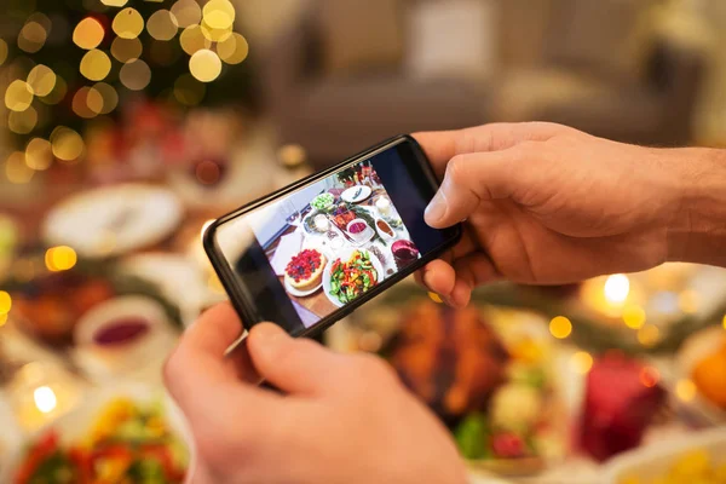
What size is the white plate near (114, 219) along its longest edge, in centimeters? Roughly is fine. Number only. -> 26
Where along the depth axis is the white plate near (114, 219), counting from the camera, in centimeters? Roughly is fine. Number only. -> 128
